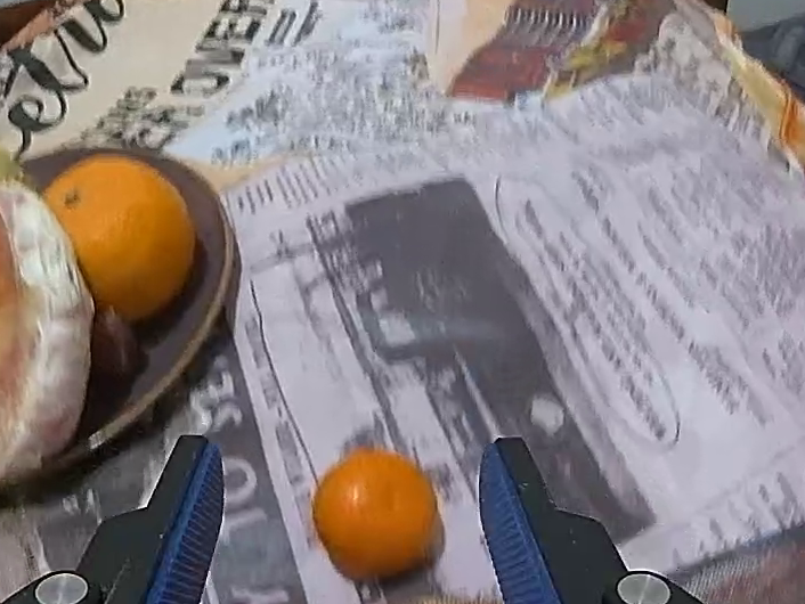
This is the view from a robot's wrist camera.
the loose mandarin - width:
3.4 cm
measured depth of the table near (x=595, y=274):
26.5 cm
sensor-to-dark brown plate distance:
24.4 cm
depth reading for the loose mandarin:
17.4 cm
